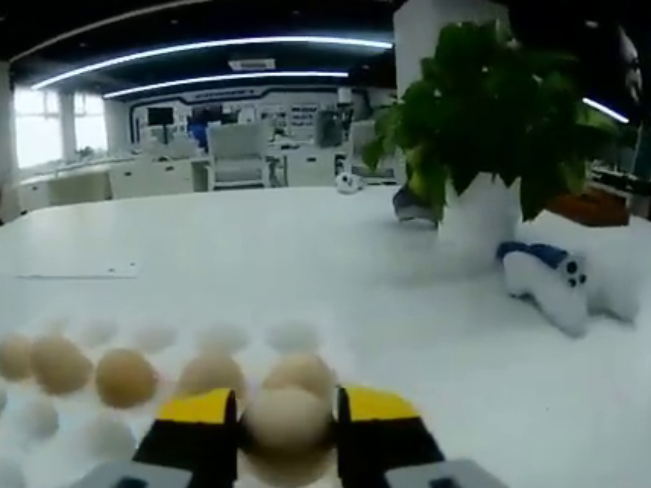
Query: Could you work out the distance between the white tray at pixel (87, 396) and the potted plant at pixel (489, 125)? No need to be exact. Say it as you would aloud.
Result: Four hundred thirty-six millimetres.
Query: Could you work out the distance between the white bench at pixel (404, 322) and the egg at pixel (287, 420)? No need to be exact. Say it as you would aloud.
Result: Two hundred fifteen millimetres.
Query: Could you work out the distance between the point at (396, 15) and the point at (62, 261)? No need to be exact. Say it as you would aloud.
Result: Four thousand one hundred millimetres.
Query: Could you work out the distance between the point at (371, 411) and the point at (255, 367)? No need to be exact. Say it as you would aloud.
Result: One hundred fifteen millimetres.
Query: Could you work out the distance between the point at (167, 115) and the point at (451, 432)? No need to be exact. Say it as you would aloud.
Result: Six thousand forty-nine millimetres.
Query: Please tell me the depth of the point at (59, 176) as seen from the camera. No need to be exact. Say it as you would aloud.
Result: Two thousand three hundred three millimetres.
